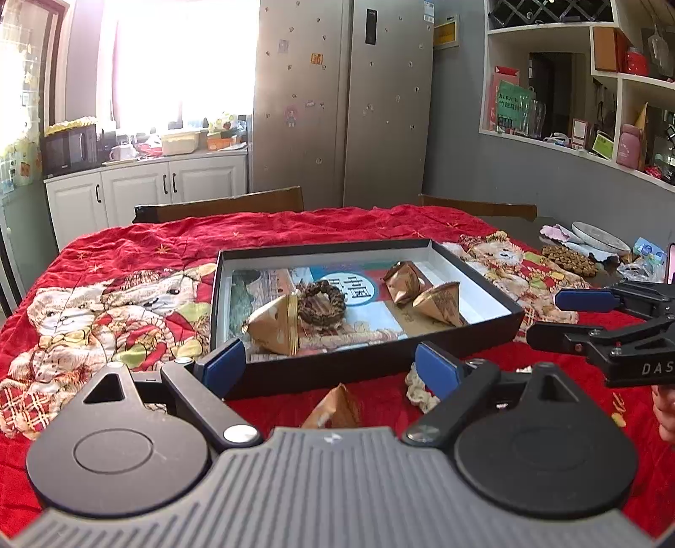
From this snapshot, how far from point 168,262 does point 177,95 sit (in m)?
1.910

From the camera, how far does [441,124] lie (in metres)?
1.477

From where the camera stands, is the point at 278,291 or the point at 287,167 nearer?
the point at 278,291

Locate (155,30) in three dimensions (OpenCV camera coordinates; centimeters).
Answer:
(-124.0, -164.5, 143.7)

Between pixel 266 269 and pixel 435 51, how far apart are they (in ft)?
5.483

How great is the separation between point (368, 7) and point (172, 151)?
1336 millimetres

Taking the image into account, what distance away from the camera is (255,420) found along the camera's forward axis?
21.6 cm

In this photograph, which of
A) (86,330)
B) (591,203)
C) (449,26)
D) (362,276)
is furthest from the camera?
(449,26)

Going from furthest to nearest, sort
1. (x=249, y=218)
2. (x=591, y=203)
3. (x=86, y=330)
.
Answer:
1. (x=591, y=203)
2. (x=249, y=218)
3. (x=86, y=330)

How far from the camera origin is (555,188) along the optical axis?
0.925m

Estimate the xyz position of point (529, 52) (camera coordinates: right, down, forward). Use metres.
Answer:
(0.963, -1.064, 1.042)

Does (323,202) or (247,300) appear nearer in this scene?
(247,300)

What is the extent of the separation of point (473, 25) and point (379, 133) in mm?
790

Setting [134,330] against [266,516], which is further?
[134,330]

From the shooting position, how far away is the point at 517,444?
4.9cm

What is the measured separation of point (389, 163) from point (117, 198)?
1548 mm

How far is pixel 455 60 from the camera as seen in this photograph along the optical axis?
126.5cm

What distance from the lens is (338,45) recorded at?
1.188m

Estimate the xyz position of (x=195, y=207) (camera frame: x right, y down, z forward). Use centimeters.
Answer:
(-35.9, -15.7, 75.5)

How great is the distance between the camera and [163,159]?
4.901ft

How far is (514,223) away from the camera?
0.791 m

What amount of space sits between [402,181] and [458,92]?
0.575 meters

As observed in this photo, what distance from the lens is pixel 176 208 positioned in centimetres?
72.2
